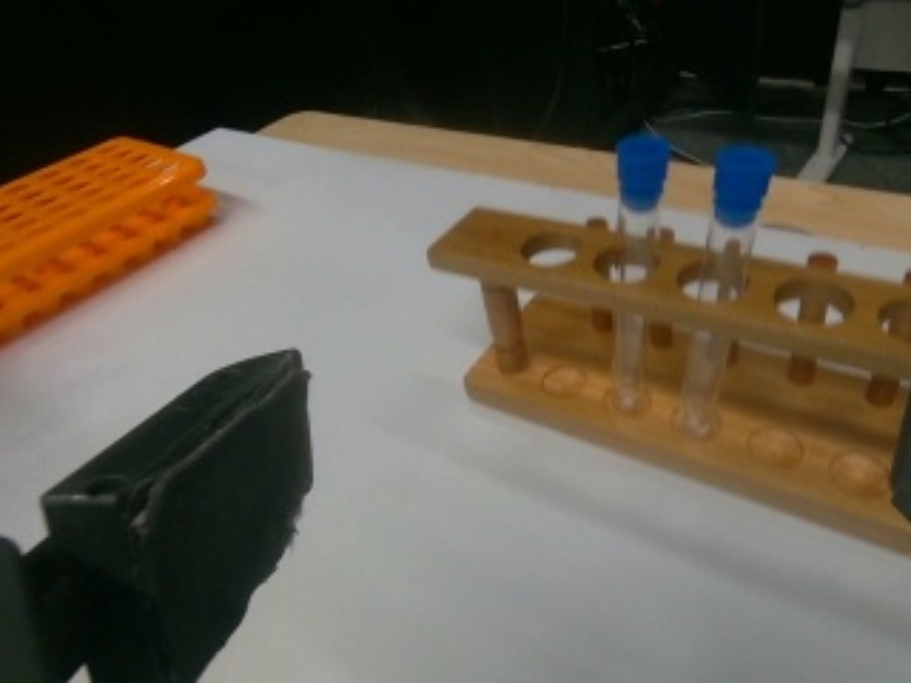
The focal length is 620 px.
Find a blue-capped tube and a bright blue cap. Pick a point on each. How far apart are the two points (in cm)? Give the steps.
Blue-capped tube: at (744, 163), depth ≈ 17.3 cm
Bright blue cap: at (641, 149), depth ≈ 18.8 cm
Offset across the image ≈ 2.8 cm
Depth offset = 18.8 − 17.3 = 1.5 cm
Total distance = √(offset across the image² + depth offset²) = √(2.8² + 1.5²) = 3.2 cm
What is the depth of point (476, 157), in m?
0.534
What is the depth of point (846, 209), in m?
0.404
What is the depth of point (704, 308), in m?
0.190
